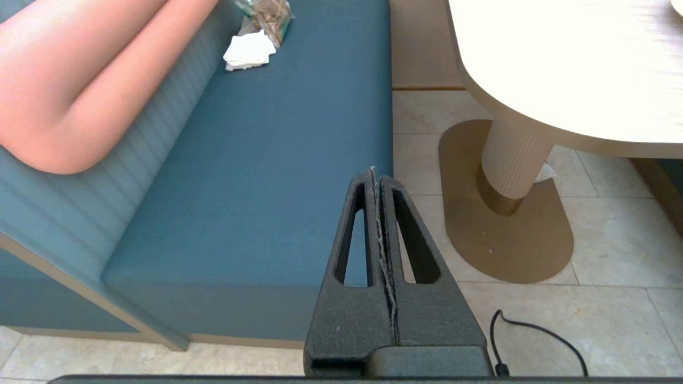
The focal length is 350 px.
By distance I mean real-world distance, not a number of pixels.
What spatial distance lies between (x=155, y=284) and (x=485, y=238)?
38.81 inches

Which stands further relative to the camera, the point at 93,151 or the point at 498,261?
the point at 498,261

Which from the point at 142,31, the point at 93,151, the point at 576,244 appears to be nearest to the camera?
the point at 93,151

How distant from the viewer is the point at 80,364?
39.52 inches

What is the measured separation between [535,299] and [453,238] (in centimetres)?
29.8

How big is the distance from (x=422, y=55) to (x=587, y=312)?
1.187m

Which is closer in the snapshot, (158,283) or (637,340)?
(158,283)

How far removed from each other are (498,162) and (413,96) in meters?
0.725

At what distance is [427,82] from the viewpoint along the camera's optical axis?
170.0cm

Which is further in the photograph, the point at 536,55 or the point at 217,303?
the point at 217,303

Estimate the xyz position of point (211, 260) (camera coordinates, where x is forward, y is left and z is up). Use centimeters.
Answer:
(62.3, 23.5, -11.3)

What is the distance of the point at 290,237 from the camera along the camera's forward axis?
636 millimetres

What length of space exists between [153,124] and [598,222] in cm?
139.6

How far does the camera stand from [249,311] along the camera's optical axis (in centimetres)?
71.2

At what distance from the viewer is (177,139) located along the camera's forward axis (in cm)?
84.9

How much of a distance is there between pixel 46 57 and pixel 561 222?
1.401 metres

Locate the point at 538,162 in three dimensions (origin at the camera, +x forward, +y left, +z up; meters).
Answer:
(1.012, -0.568, 0.102)

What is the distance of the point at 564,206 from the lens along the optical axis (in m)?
1.256

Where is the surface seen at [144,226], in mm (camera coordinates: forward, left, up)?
(687, 392, -58)

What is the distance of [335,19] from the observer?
1.160 m

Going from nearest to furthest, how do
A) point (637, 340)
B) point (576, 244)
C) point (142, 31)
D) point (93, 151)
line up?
point (93, 151) → point (142, 31) → point (637, 340) → point (576, 244)

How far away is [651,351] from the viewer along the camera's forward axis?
37.29 inches

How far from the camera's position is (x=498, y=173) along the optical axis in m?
1.105
